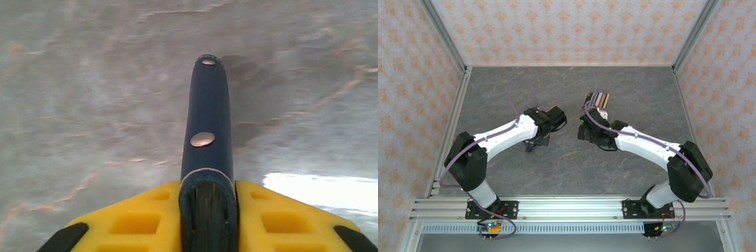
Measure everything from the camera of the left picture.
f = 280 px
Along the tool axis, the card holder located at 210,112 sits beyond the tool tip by 12 mm.
